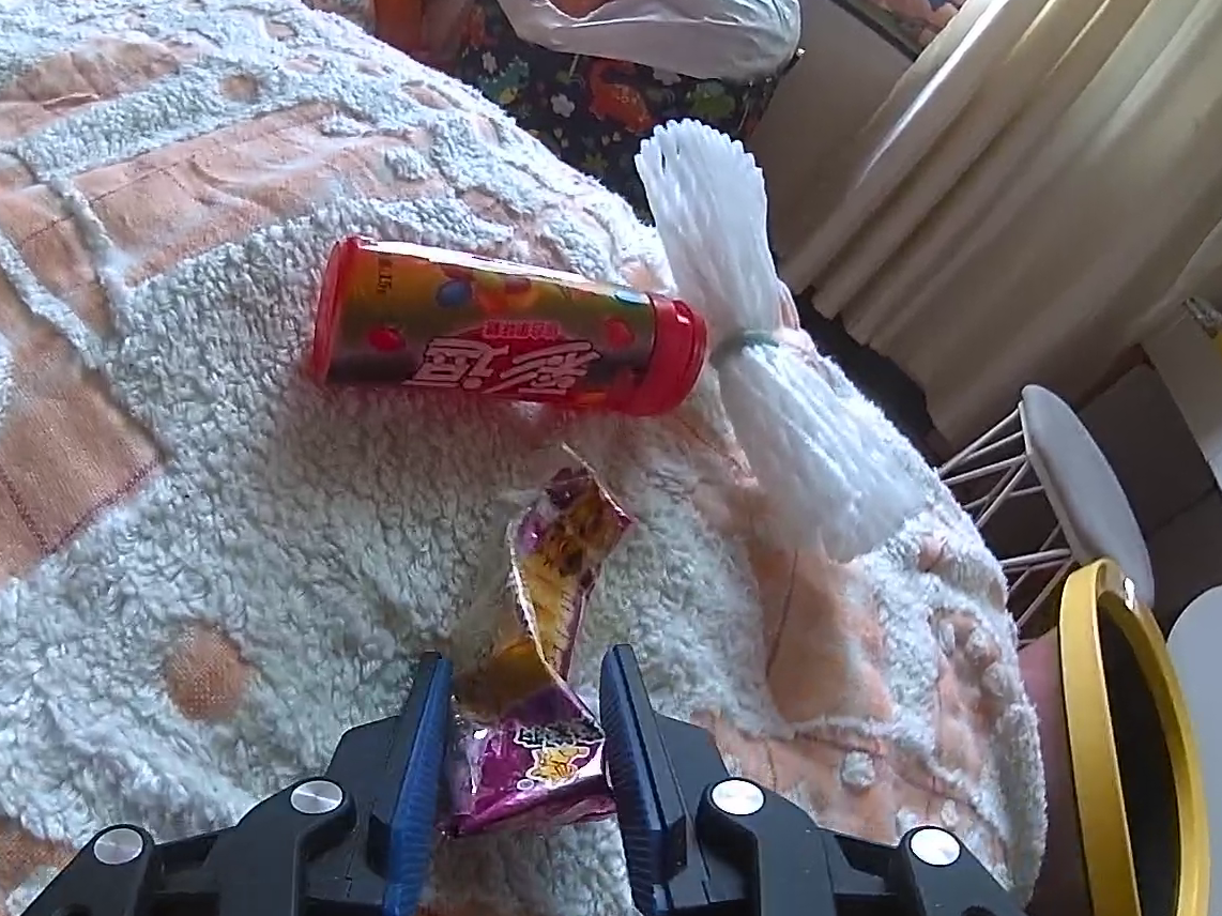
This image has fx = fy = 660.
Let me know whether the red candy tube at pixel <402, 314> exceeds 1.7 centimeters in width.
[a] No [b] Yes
b
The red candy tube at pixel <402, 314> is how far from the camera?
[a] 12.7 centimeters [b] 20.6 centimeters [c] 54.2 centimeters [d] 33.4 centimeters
a
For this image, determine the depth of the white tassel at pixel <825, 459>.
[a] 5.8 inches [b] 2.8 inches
a
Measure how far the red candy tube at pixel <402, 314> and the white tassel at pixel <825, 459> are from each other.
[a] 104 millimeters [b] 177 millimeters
a
